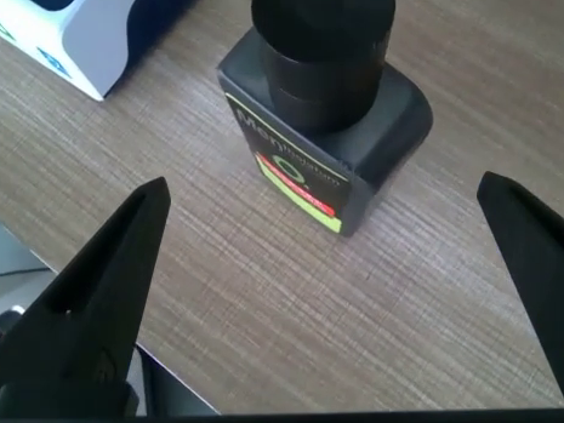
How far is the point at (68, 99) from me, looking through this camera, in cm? 24.0
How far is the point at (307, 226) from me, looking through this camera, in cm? 21.0
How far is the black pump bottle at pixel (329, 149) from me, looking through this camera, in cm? 11.2
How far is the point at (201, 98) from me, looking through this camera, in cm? 23.2
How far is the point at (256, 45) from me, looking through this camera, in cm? 11.8
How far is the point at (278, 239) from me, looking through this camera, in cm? 20.9
